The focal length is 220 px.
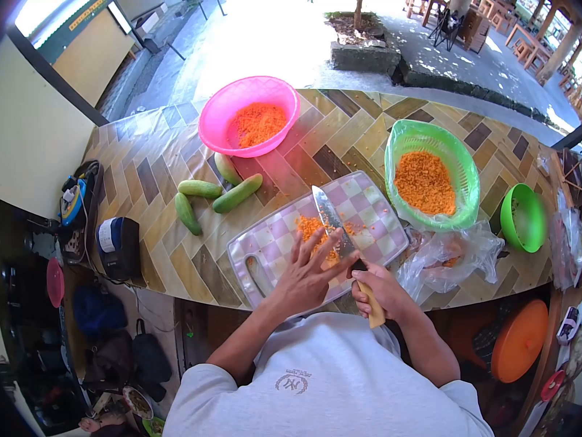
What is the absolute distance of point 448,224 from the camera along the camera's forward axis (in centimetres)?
33.4

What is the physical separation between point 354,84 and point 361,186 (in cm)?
182.0

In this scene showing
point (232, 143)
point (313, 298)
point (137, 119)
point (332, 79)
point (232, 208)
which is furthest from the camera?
point (332, 79)

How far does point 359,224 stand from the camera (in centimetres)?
45.9

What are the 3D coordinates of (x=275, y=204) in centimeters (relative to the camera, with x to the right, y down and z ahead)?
(-3.4, -3.1, 50.3)

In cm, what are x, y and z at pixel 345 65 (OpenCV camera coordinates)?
(52.4, -149.1, 177.5)

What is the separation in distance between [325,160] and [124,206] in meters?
0.612

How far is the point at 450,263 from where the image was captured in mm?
406

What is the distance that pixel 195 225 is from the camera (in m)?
0.485

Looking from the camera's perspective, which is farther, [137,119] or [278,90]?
[137,119]

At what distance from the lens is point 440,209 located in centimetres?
39.6

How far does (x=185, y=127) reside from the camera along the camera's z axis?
595mm

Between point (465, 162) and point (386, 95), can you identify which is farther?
point (386, 95)

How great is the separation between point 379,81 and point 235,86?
1953 mm

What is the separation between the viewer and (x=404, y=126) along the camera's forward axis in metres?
0.383

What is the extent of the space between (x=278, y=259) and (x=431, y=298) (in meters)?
0.361

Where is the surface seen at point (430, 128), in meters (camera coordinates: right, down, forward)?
(0.295, -0.190, 0.378)

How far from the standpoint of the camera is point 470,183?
0.367 meters

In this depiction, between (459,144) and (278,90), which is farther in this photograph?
(278,90)

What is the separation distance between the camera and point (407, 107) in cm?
53.8

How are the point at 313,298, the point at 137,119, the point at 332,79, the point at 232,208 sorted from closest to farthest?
the point at 313,298 → the point at 232,208 → the point at 137,119 → the point at 332,79

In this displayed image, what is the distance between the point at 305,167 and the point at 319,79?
182.4 centimetres

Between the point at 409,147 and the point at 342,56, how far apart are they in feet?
5.912
